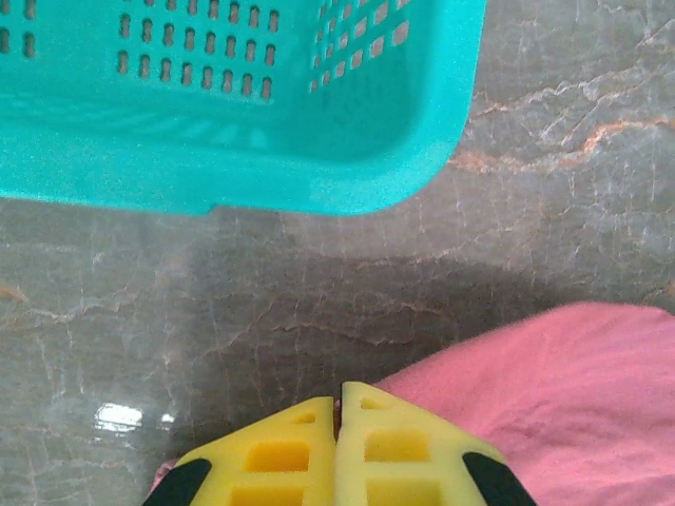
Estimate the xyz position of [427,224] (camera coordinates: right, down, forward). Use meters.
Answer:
(0.051, -0.016, 0.221)

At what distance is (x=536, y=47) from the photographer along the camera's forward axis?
0.221 meters

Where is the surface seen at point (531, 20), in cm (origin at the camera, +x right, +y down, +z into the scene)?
(10.6, -12.4, 21.8)

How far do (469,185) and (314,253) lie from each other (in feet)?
0.301

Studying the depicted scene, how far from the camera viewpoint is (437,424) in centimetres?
7.2

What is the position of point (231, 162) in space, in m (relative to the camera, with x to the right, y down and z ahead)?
(-0.024, -0.022, 0.098)

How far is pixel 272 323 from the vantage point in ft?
0.694

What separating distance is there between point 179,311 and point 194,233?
3.9cm

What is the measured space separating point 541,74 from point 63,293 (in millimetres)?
267

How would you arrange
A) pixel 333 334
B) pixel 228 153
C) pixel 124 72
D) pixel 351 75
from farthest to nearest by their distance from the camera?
1. pixel 333 334
2. pixel 124 72
3. pixel 351 75
4. pixel 228 153

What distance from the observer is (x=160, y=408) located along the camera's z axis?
0.676ft

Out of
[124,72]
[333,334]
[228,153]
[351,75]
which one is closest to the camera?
[228,153]

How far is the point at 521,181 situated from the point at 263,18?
0.158 m

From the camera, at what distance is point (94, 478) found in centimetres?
20.4

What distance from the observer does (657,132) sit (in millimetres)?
243

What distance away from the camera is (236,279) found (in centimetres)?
20.5

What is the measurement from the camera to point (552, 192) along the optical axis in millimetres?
234

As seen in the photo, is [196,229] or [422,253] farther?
[422,253]

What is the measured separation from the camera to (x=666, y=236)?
25.4 centimetres

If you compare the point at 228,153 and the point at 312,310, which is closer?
the point at 228,153

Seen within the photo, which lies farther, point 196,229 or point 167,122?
point 196,229

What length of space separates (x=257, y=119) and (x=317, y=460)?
6.31 inches

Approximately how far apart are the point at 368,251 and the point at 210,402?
0.112 meters
